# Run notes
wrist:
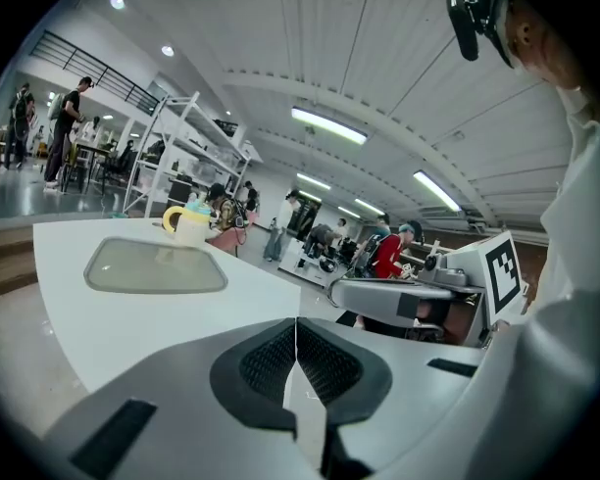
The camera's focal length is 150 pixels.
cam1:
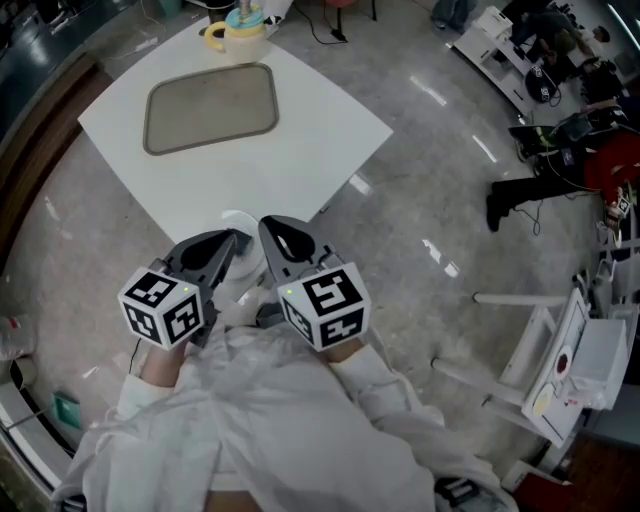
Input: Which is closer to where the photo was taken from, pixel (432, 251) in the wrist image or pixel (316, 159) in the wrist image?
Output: Pixel (432, 251) in the wrist image
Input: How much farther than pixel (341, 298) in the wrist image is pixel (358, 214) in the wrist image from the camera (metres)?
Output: 4.52 m
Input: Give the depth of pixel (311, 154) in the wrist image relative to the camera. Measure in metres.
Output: 3.51 m
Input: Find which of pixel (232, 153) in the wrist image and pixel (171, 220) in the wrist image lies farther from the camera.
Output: Pixel (232, 153) in the wrist image
